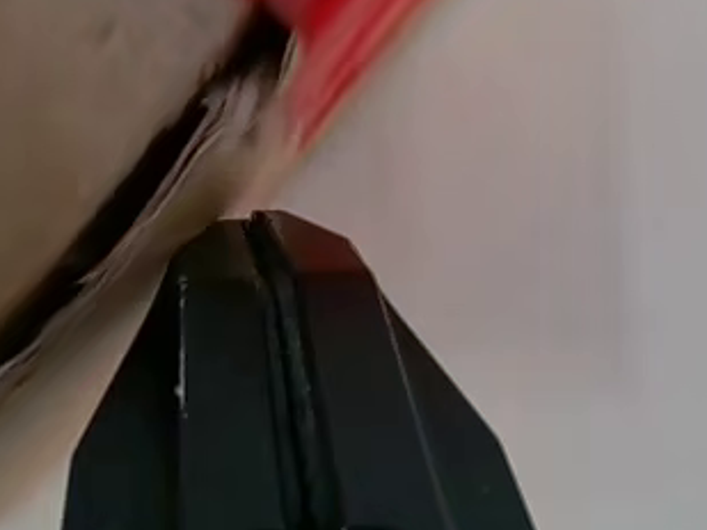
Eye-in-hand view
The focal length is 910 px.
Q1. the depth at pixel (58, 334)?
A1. 7.4 cm

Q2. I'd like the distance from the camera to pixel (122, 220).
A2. 7.0 cm

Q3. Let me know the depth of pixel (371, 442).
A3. 6.4 cm

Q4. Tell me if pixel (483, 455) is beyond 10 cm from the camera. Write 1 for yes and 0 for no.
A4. 0

